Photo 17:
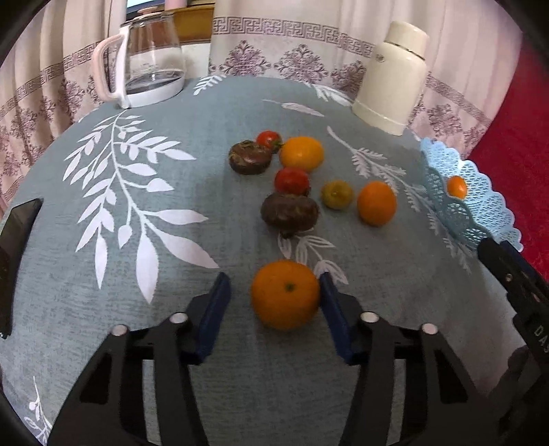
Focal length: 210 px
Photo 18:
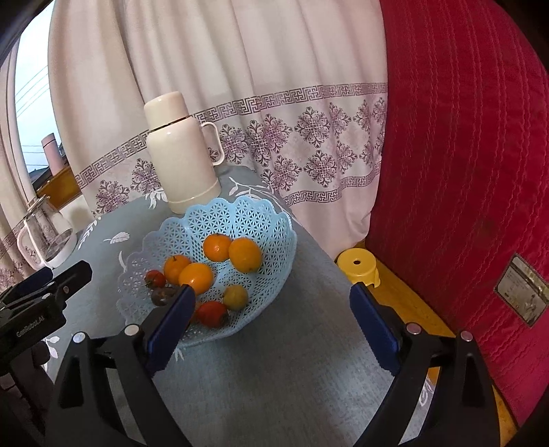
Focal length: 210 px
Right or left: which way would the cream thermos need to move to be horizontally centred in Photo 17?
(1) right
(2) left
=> 2
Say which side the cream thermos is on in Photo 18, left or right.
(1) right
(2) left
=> 2
